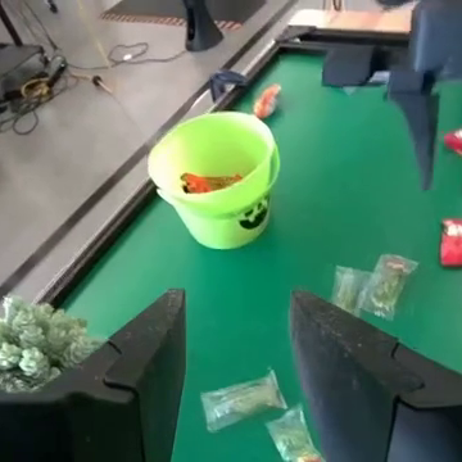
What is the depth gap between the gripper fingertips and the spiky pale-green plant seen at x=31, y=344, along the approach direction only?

Roughly 200 mm.

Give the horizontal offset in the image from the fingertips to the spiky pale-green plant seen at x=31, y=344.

Left: 154 mm.

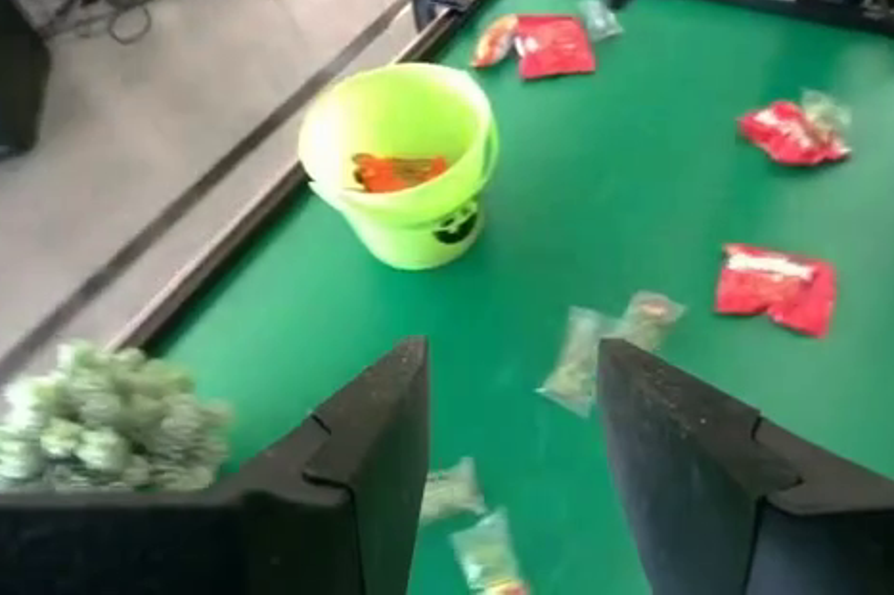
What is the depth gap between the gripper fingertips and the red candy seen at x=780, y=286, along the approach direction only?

Roughly 332 mm.

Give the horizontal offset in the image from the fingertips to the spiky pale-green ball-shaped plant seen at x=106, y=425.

Left: 208 mm.

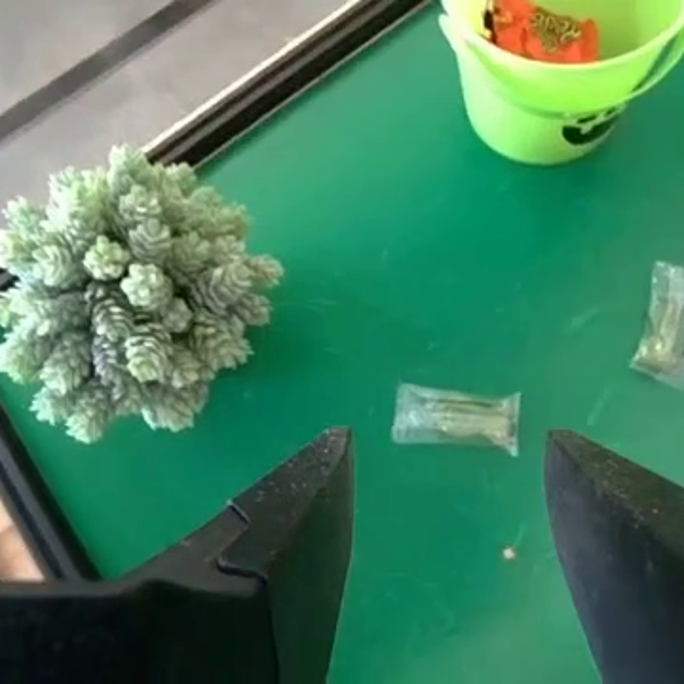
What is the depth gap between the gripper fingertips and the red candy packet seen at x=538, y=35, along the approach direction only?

Roughly 355 mm.

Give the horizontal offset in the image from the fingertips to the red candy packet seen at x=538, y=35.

Right: 83 mm.

